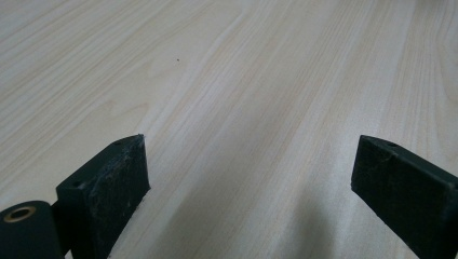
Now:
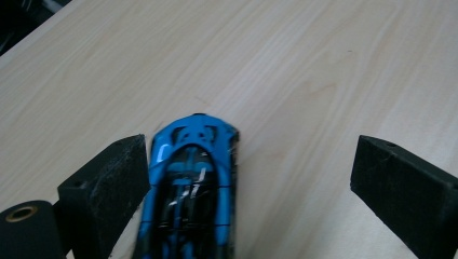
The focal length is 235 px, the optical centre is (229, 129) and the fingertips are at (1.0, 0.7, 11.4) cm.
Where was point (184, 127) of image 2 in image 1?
out of view
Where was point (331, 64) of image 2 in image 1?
[150, 76]
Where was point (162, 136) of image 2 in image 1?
out of view
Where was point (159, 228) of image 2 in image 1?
out of view
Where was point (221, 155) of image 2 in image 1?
out of view
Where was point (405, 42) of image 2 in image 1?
[245, 49]
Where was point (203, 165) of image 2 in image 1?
out of view
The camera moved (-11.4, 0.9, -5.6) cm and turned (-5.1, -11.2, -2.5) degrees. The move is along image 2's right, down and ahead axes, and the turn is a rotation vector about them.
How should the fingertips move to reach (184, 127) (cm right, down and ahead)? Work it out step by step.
Same point in image 1: out of view, so can't triangulate
Estimated depth ≈ 18.8 cm
Right of the camera = (x - centre x) × depth / focal length = (184 - 229) × 18.8 / 235 = -3.6 cm
Down from the camera = (y - centre y) × depth / focal length = (127 - 129) × 18.8 / 235 = -0.2 cm
Offset = (right, down, depth) - fingertips = (-3.6, -0.2, 18.8) - (1.0, 0.7, 11.4) = (-4.6, -0.9, 7.4) cm
Is that point where the fingertips would close? no
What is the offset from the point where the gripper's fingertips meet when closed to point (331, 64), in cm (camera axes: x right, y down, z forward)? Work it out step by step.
Same point in image 1: (150, 76)
Lens distortion: small
Corrected for the turn = (150, 76) rotated by (5.1, 11.2, 2.5) degrees = (200, 54)
Shift in x = 200 - 331 = -131 px
Pixels from centre = 200 - 229 = -29 px
Depth = (focal length × move right - pixels from centre × move ahead) / shift = (235 × (-11.4) - (-29) × (-5.6)) / (-131) = (-2679 - 162.4) / (-131) = -2841.4 / (-131) = 21.7 cm
Right of the camera = (x - centre x) × depth / focal length = (331 - 229) × 21.7 / 235 = 9.4 cm
Down from the camera = (y - centre y) × depth / focal length = (64 - 129) × 21.7 / 235 = -6.0 cm
Offset = (right, down, depth) - fingertips = (9.4, -6.0, 21.7) - (1.0, 0.7, 11.4) = (8.4, -6.7, 10.3) cm
Is that point where the fingertips would close? no
